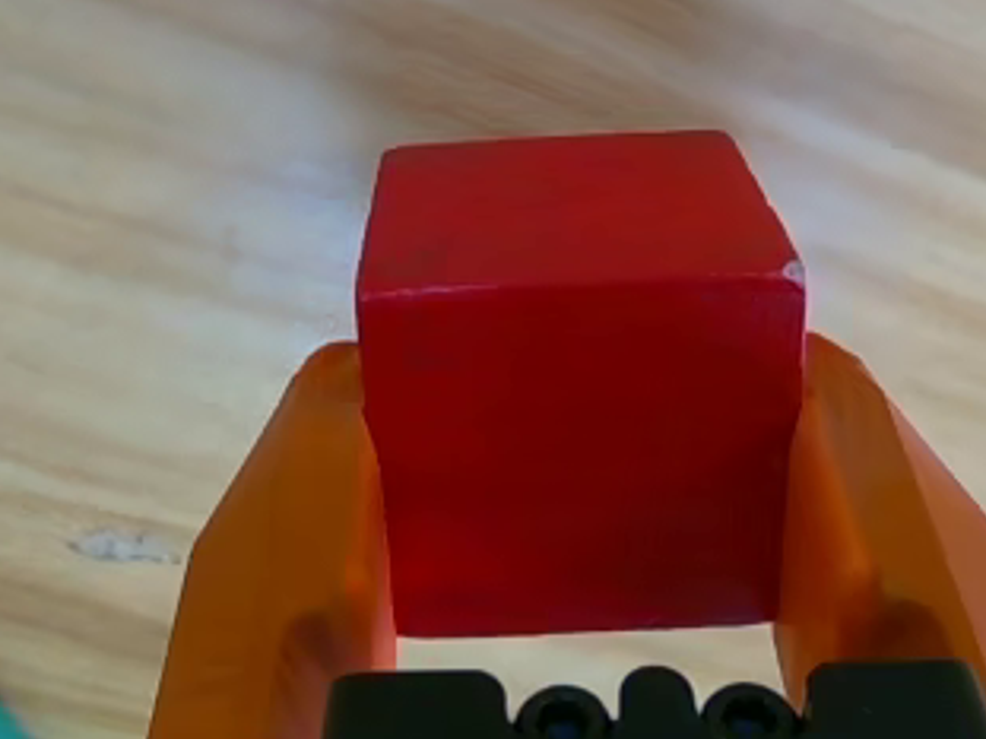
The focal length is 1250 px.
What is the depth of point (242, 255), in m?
0.180
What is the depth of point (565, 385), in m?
0.112
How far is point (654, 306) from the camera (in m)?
0.108
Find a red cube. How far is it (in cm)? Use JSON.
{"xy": [578, 302], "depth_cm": 10.8}
